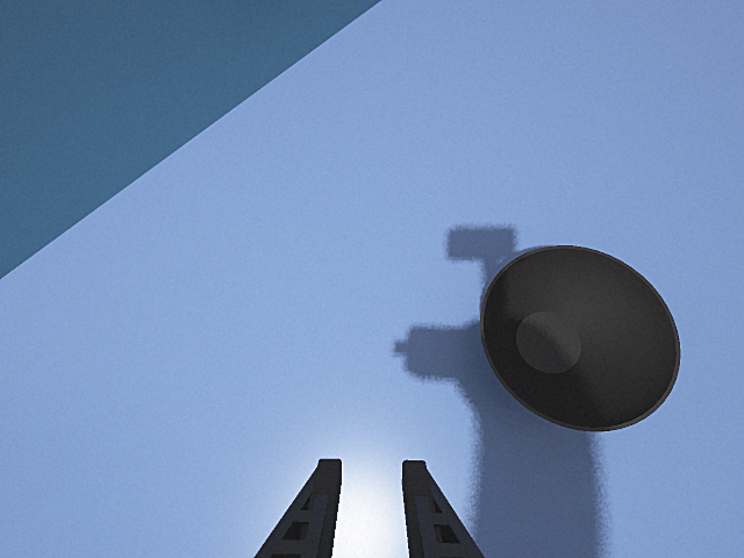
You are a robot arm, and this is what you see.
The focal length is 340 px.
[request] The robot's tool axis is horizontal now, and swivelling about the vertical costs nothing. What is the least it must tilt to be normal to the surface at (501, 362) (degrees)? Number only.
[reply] 34
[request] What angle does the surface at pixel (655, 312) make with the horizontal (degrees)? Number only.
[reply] 69
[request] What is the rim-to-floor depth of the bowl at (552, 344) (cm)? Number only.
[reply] 5
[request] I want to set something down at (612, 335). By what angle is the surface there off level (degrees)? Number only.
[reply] 50
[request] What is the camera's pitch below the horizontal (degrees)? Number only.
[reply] 70
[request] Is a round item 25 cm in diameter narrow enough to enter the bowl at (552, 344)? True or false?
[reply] False.
